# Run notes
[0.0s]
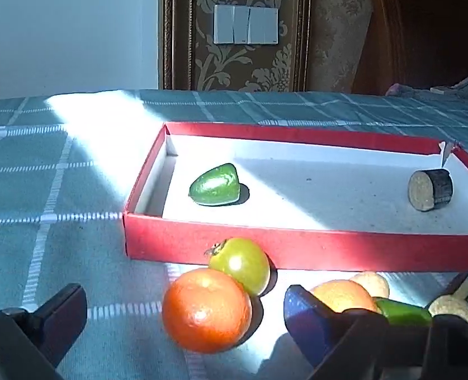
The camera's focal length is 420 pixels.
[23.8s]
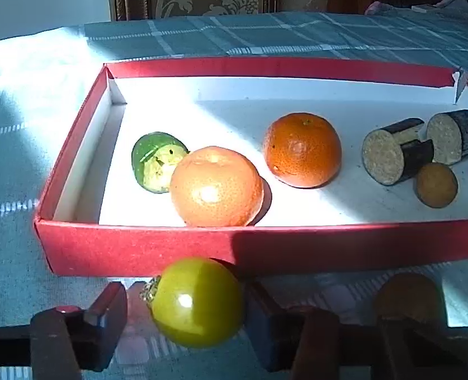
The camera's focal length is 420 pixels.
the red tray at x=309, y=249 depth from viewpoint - 0.170 m
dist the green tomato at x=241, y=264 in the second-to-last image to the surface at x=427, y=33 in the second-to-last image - 1.265 m
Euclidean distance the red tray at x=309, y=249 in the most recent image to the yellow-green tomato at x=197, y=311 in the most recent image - 0.057 m
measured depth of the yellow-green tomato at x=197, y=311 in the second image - 0.136 m
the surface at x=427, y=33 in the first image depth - 1.178 m
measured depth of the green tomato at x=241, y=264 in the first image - 0.224 m
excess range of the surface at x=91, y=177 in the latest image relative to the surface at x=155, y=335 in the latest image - 0.077 m
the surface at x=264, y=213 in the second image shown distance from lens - 0.217 m
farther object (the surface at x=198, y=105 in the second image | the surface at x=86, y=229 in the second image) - the surface at x=198, y=105 in the second image
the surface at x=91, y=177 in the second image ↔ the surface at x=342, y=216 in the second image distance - 0.143 m
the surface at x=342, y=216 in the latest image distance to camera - 0.218 m
